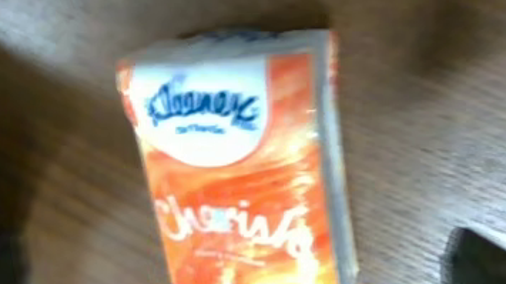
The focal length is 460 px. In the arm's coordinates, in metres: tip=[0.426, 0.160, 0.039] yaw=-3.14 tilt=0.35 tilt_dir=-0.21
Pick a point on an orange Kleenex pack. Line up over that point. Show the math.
Orange Kleenex pack: at (245, 176)
Going straight down, the gripper lands at: (255, 209)
Offset right in the image ≈ -0.002 m
Offset up in the image ≈ 0.008 m
Image right, in the arm's axes = (cos(yaw), sin(yaw)) = (cos(-3.14), sin(-3.14)) = (-1.000, -0.002)
Image up, in the arm's axes = (-sin(yaw), cos(yaw)) = (0.002, -1.000)
Move = offset right × image right + offset up × image up = -0.002 × (-1.000, -0.002) + 0.008 × (0.002, -1.000) = (0.002, -0.008) m
New position = tip + move = (0.426, 0.160) + (0.002, -0.008) = (0.428, 0.152) m
Distance to move = √(0.002² + (-0.008)²) = 0.008 m
Lined up before the move (within 0.02 m)? 0.008 < 0.02, so yes
